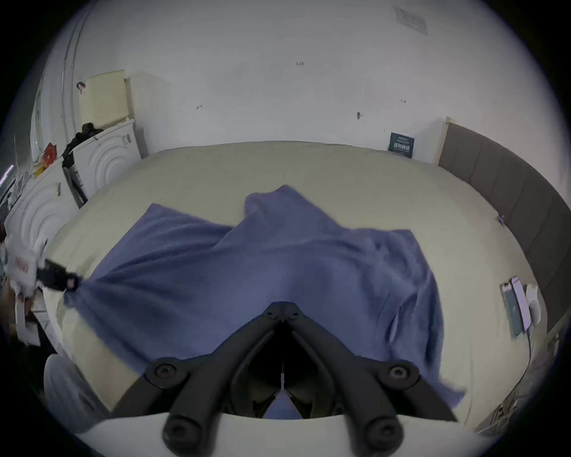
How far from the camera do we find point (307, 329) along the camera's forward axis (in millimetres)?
76

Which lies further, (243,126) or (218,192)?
(243,126)

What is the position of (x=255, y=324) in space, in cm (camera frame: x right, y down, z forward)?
(-1.6, 5.1, 8.0)

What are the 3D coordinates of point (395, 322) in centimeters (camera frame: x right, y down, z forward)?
(14.2, 12.2, 16.7)

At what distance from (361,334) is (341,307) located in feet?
0.144

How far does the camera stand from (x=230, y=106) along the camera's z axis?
2.688ft

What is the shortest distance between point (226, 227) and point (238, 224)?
2.2 centimetres

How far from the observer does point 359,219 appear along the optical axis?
0.318 meters

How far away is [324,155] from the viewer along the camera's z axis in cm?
64.1

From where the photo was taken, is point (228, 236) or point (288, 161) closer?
point (228, 236)

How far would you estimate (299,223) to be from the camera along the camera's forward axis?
0.305m

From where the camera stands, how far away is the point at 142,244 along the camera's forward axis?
26.5cm

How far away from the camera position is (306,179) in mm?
454

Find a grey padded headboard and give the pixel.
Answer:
(510, 192)

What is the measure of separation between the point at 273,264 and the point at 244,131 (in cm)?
97.0

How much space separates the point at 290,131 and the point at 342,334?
100.3 cm

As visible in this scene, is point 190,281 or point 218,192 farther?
point 218,192

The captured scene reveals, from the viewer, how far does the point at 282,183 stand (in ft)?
1.421
